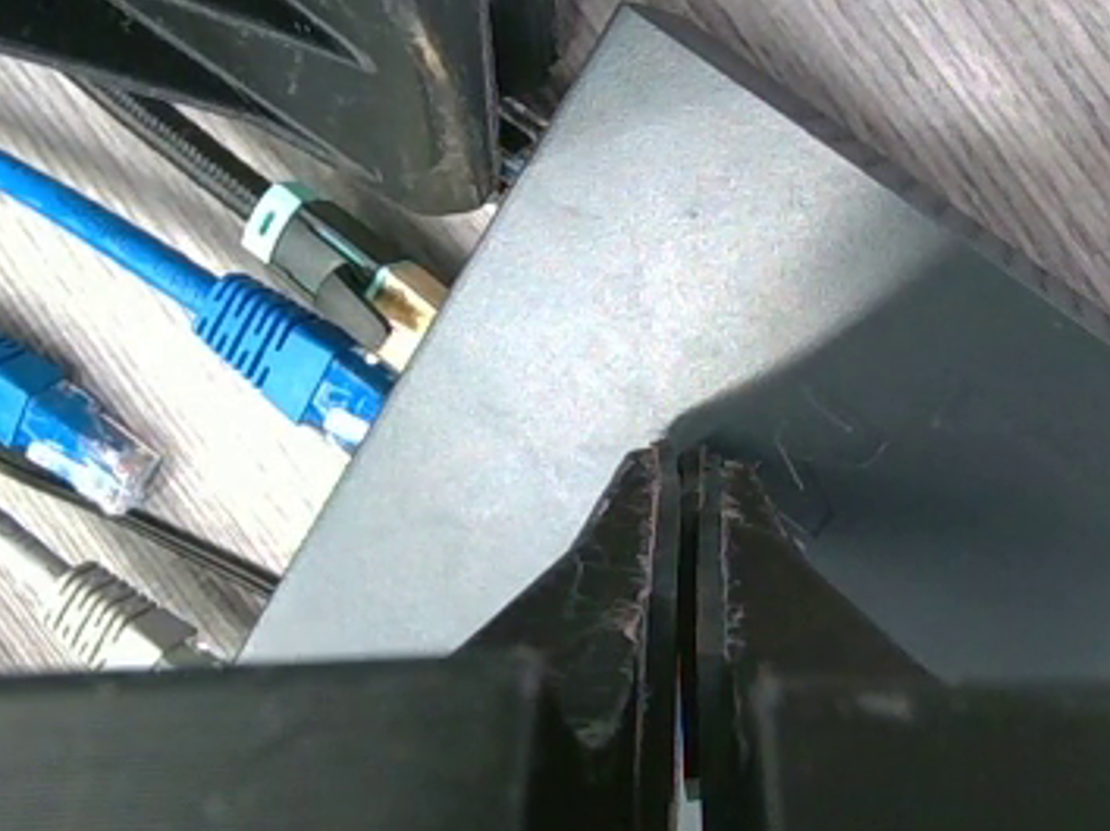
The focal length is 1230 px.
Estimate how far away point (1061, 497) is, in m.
0.141
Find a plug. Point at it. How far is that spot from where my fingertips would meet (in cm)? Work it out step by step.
Where the fingertips would meet: pixel (696, 485), depth: about 14.9 cm
Plug: pixel (20, 399), depth: about 19.8 cm
Forward = object depth - fingertip depth = 19.8 - 14.9 = 4.9 cm
Right of the fingertips: about -11.1 cm
Down from the fingertips: about -0.8 cm
Total distance = sqrt(forward^2 + right^2 + down^2) = sqrt(4.9^2 + (-11.1)^2 + (-0.8)^2) = 12.2 cm
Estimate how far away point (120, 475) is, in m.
0.199
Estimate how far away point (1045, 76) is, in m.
0.156
